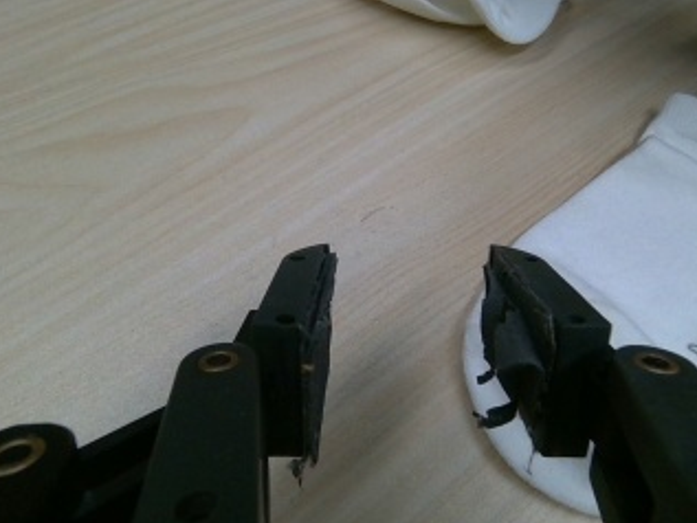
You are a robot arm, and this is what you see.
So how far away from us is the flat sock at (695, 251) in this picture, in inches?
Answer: 6.0
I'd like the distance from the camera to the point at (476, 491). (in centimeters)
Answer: 11.2
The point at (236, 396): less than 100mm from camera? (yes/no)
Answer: Yes.
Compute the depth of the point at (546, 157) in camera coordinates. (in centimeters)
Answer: 17.0
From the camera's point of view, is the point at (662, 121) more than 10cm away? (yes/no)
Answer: Yes.
